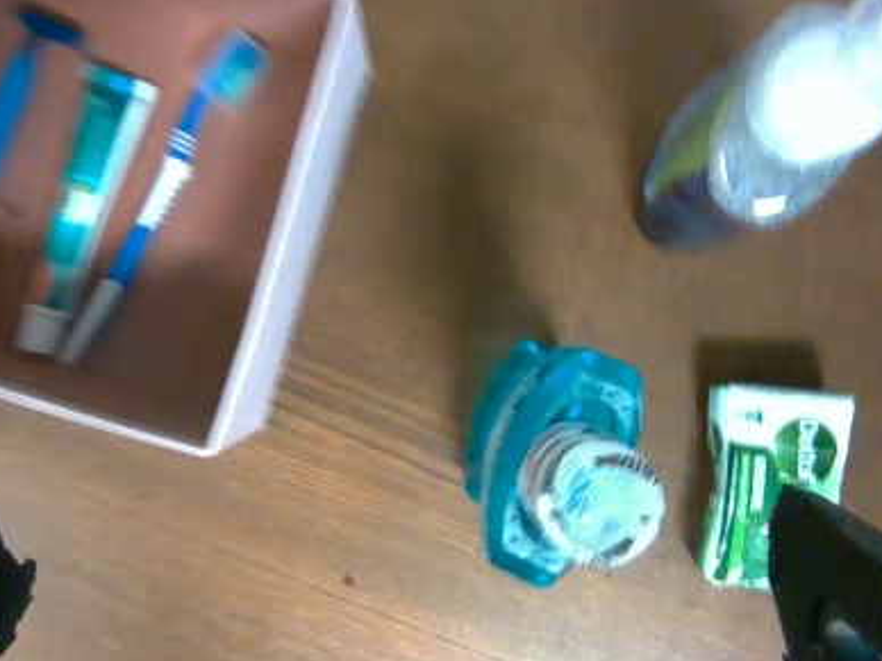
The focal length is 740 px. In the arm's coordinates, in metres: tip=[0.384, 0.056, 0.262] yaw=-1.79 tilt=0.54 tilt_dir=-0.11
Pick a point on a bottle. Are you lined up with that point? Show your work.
Bottle: pixel (855, 62)
Going straight down, the gripper lands at: (397, 406)
Error right in the image ≈ 0.136 m
Error up in the image ≈ 0.109 m
Image right, in the arm's axes = (cos(yaw), sin(yaw)) = (cos(-1.79), sin(-1.79)) = (-0.217, -0.976)
Image up, in the arm's axes = (-sin(yaw), cos(yaw)) = (0.976, -0.217)
Move = error right × image right + error up × image up = 0.136 × (-0.217, -0.976) + 0.109 × (0.976, -0.217) = (0.077, -0.156) m
Goal = tip + move = (0.384, 0.056) + (0.077, -0.156) = (0.461, -0.100) m
Length of the move = √(0.077² + (-0.156)²) = 0.174 m
Lined up (within 0.02 m)? 0.174 ≥ 0.02, so no
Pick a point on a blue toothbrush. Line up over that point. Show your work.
Blue toothbrush: pixel (230, 80)
Going straight down, the gripper lands at: (397, 406)
Error right in the image ≈ -0.084 m
Error up in the image ≈ 0.164 m
Image right, in the arm's axes = (cos(yaw), sin(yaw)) = (cos(-1.79), sin(-1.79)) = (-0.217, -0.976)
Image up, in the arm's axes = (-sin(yaw), cos(yaw)) = (0.976, -0.217)
Move = error right × image right + error up × image up = -0.084 × (-0.217, -0.976) + 0.164 × (0.976, -0.217) = (0.178, 0.046) m
Goal = tip + move = (0.384, 0.056) + (0.178, 0.046) = (0.562, 0.102) m
Length of the move = √(0.178² + 0.046²) = 0.184 m
Lined up before the move (within 0.02 m)? 0.184 ≥ 0.02, so no
